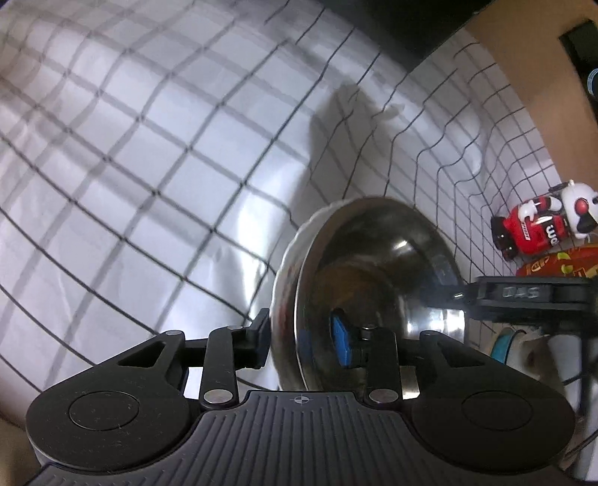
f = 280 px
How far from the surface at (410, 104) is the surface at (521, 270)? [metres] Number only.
0.413
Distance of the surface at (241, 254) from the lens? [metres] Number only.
0.179
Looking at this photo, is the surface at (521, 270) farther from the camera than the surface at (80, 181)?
yes
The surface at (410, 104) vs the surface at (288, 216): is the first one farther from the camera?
yes
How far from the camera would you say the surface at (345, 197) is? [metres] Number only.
0.246
